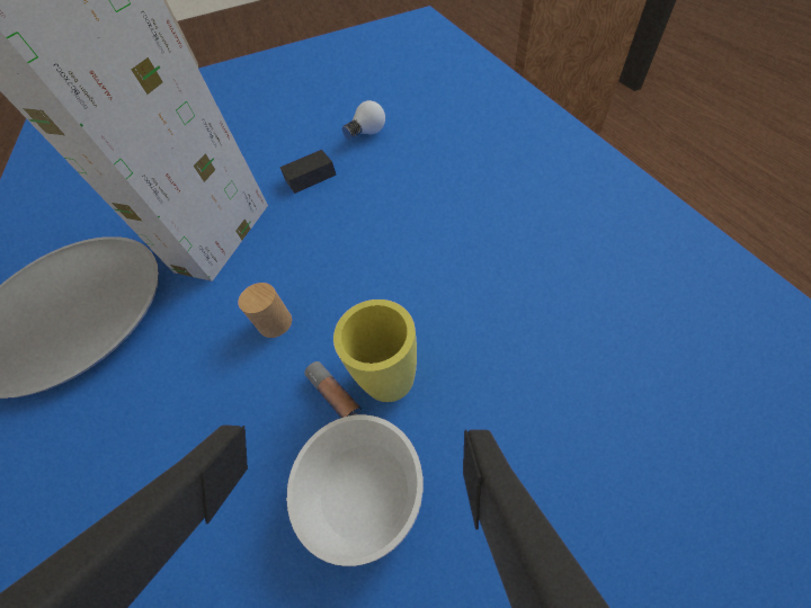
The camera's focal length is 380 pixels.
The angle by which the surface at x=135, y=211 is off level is 90°.
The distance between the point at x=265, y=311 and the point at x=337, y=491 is 0.136m.
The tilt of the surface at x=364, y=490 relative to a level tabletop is 0°.
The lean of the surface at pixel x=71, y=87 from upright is 0°.
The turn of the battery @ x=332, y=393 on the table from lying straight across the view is 47°.
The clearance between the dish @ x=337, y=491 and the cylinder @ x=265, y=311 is 0.103m.
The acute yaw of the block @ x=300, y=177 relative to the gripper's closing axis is 32°.
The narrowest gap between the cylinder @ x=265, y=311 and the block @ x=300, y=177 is 0.153m.
